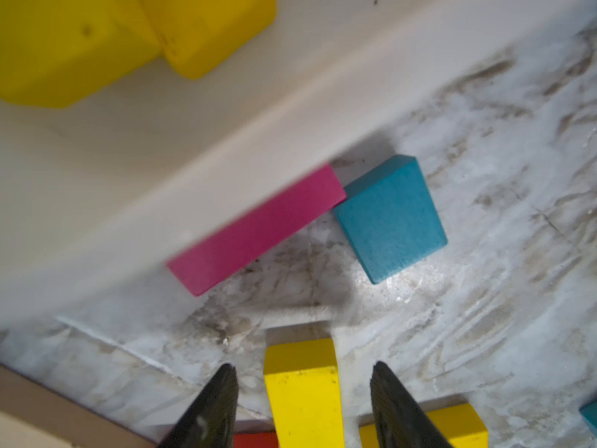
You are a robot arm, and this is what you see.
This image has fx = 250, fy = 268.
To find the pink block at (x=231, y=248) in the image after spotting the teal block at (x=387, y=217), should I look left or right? left
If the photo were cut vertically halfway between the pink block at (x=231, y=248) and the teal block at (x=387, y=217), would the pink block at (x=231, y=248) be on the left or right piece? left
